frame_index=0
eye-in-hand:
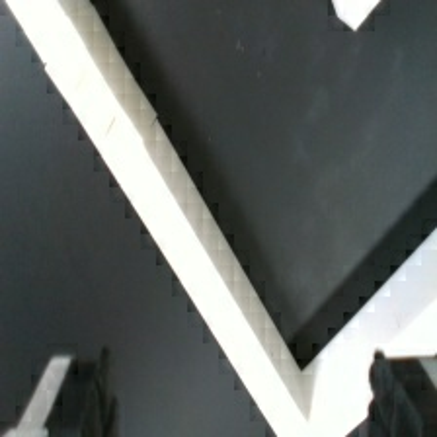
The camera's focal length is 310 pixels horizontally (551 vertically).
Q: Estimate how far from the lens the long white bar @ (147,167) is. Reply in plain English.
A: 17.0 cm.
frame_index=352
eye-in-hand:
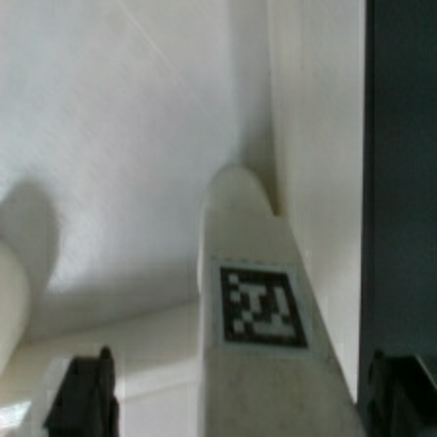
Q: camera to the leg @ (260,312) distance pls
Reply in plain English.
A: Around 7.0 cm.
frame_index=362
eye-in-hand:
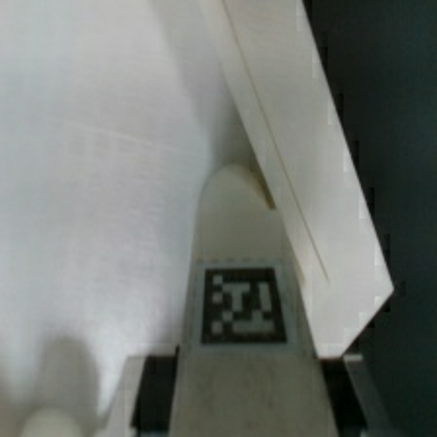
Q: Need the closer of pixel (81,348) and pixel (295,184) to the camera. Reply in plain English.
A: Pixel (295,184) is nearer the lens.
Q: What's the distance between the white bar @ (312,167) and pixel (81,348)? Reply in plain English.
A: 11.9 cm
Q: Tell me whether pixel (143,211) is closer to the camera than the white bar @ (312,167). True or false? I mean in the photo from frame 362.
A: False
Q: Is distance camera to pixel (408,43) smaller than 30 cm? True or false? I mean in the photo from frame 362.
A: True
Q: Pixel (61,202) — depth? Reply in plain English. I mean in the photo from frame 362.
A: Roughly 13.6 cm from the viewpoint.
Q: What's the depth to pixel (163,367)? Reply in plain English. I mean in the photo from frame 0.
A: 24.2 cm from the camera.
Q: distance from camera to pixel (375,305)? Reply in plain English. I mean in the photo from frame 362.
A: About 12.7 cm.
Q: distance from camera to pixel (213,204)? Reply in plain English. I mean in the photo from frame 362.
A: I'd estimate 12.4 cm.
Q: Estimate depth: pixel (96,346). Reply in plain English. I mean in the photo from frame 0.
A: The camera is 24.2 cm from pixel (96,346).
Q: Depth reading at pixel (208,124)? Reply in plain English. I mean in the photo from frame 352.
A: 13.3 cm from the camera.
